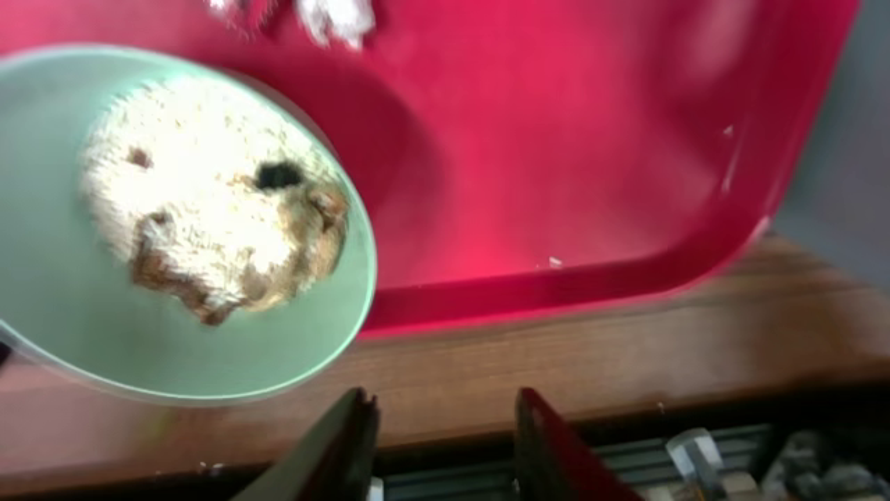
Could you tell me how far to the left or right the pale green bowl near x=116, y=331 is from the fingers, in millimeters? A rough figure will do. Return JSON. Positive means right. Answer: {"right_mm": -122}
